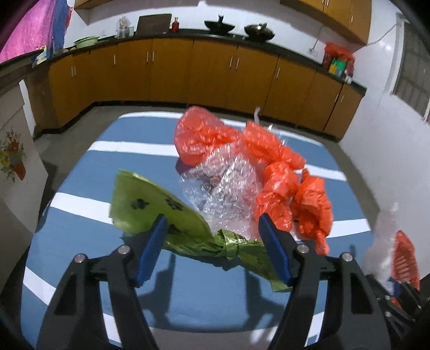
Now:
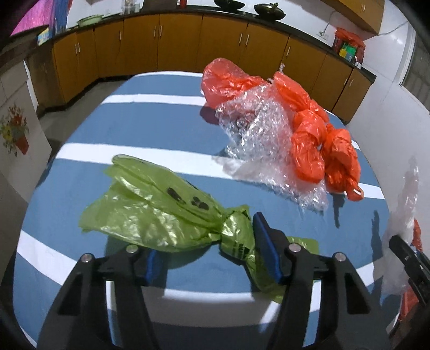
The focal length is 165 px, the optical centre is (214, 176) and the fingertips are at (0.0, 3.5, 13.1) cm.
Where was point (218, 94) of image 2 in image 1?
[188, 152]
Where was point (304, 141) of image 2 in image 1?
[269, 201]
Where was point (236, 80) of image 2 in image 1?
[208, 133]
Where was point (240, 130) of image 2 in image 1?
[204, 195]
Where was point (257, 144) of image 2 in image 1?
[219, 210]
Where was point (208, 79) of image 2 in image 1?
[180, 134]
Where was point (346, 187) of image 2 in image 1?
[315, 238]
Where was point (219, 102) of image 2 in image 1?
[189, 161]
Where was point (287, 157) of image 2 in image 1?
[251, 217]
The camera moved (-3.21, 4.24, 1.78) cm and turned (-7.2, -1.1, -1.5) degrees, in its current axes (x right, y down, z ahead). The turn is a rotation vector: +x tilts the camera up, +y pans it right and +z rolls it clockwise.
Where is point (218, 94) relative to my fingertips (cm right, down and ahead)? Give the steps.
In image 1: (188, 152)
Lens distortion: too large to triangulate
Depth by eye ≈ 18.7 cm
Right of the camera ≈ 0.5 cm
Down from the camera ≈ -10.1 cm
From the fingertips = (right, down, depth) - fingertips = (0.5, -10.1, 18.7) - (0.0, 3.5, 13.1) = (0.5, -13.6, 5.6) cm
If I closed now, would that point be between the fingertips? no
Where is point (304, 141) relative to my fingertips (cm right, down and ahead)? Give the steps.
In image 1: (269, 201)
Lens distortion: too large to triangulate
Depth by eye ≈ 14.9 cm
Right of the camera ≈ 9.3 cm
Down from the camera ≈ -3.6 cm
From the fingertips = (right, down, depth) - fingertips = (9.3, -3.6, 14.9) - (0.0, 3.5, 13.1) = (9.3, -7.1, 1.8) cm
If I closed now, would that point be between the fingertips? no
